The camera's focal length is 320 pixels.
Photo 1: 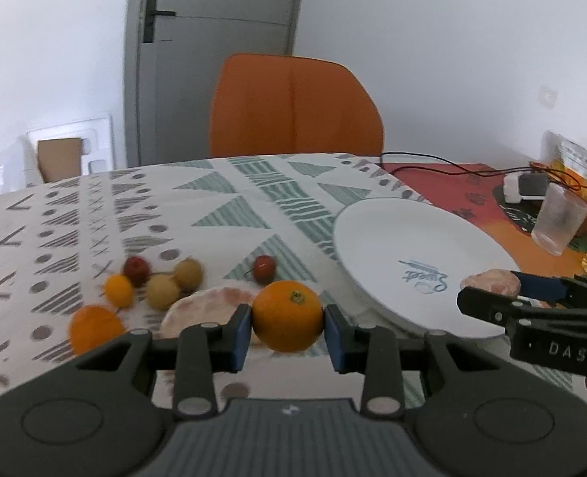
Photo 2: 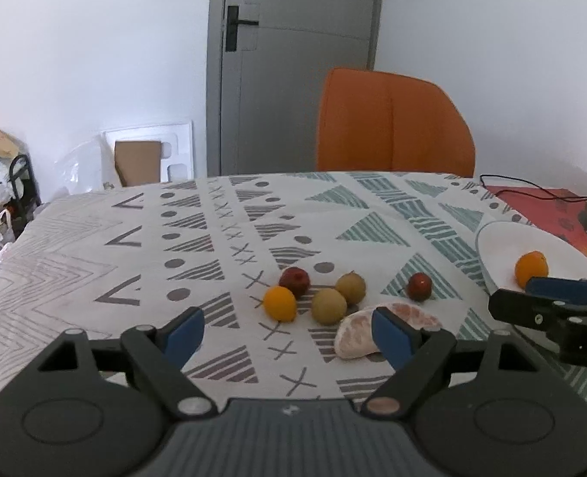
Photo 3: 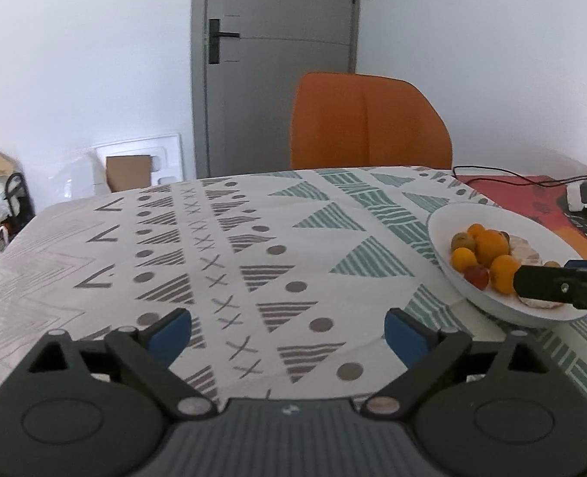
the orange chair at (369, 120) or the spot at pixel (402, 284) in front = the spot at pixel (402, 284)
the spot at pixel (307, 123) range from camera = 67.5 cm
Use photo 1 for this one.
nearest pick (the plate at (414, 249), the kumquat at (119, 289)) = the kumquat
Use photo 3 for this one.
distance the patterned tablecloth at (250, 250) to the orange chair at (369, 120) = 62.7 cm
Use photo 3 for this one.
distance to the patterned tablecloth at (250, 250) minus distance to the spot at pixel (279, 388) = 11.4 cm
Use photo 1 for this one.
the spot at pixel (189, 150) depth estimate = 158.1 cm
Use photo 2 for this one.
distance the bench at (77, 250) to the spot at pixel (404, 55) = 153.6 cm
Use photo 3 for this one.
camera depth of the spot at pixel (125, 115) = 134.9 cm
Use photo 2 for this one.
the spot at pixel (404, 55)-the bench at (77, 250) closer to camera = the bench at (77, 250)
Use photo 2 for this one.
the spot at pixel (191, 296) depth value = 23.6 cm
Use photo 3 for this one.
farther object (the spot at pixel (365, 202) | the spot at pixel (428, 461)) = the spot at pixel (365, 202)
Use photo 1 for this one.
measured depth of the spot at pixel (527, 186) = 51.6 cm
